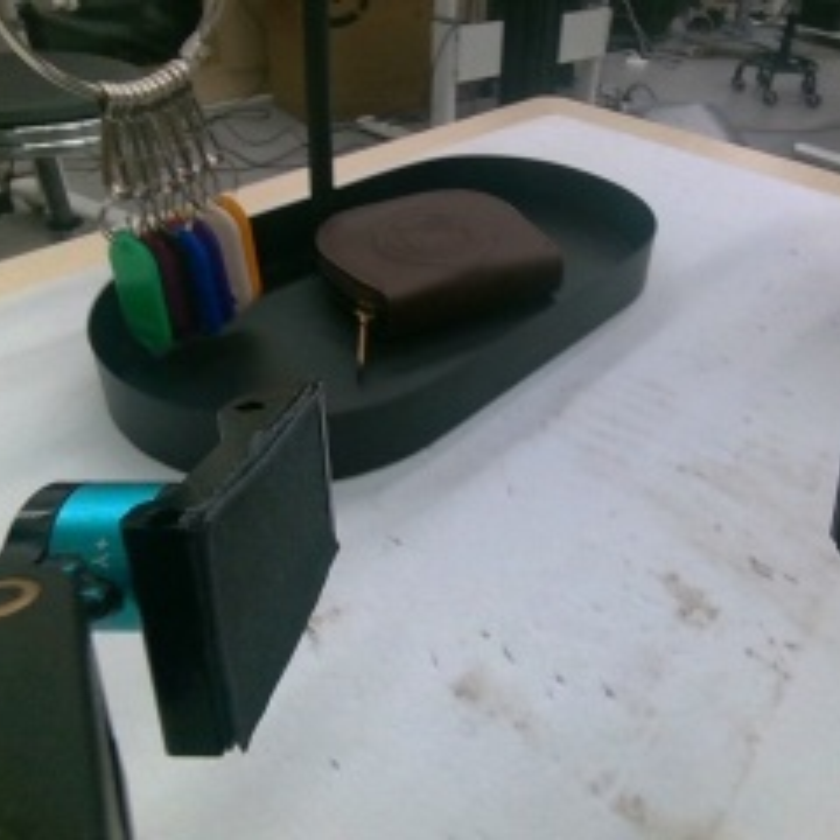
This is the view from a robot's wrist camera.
1. Would you mind estimating how wide the brown pouch located at (x=439, y=257) is?
roughly 10.4 centimetres
2. Could you estimate how far the brown pouch located at (x=439, y=257) is from the camera?
Approximately 35.0 centimetres.
